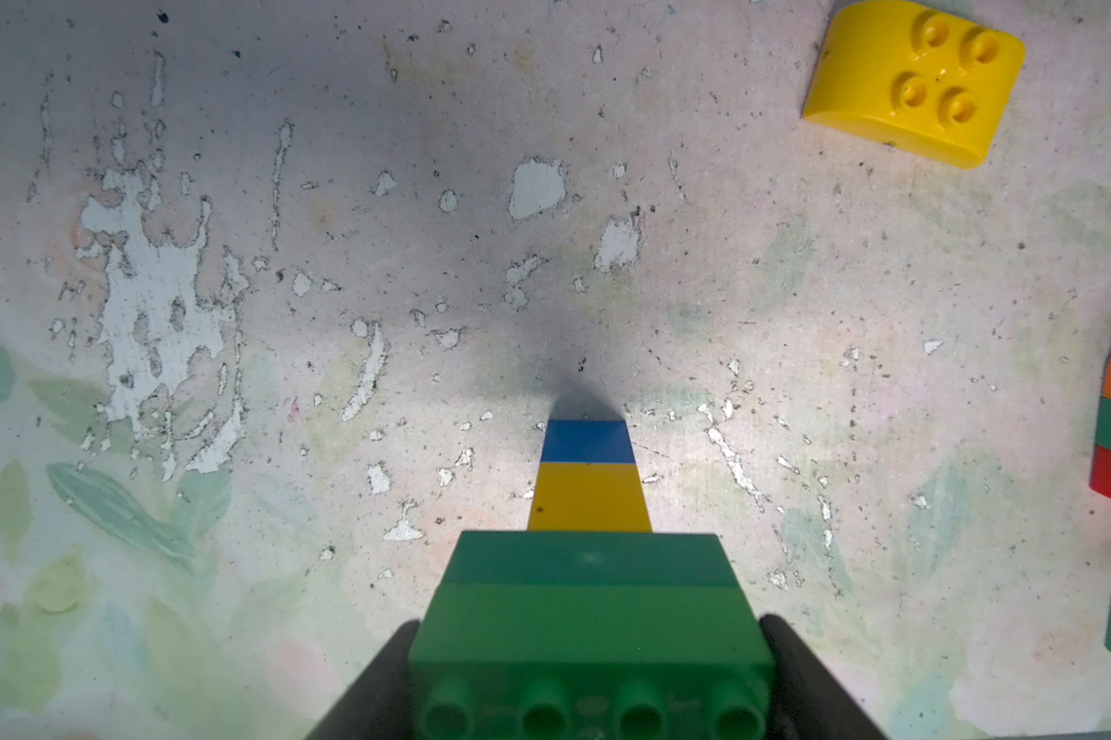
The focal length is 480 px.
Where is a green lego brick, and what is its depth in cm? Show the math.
Position in the image: (494, 556)
Opposite edges: (452, 556), (729, 560)
Apparent size = sqrt((729 - 452)^2 + (560 - 556)^2) = 277 px
True size ≈ 5.0 cm
Distance from the camera = focal length * true size / apparent size = 480 * 5.0 / 277 = 8.7 cm
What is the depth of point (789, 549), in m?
0.20
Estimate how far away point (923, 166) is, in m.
0.17
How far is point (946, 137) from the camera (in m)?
0.15
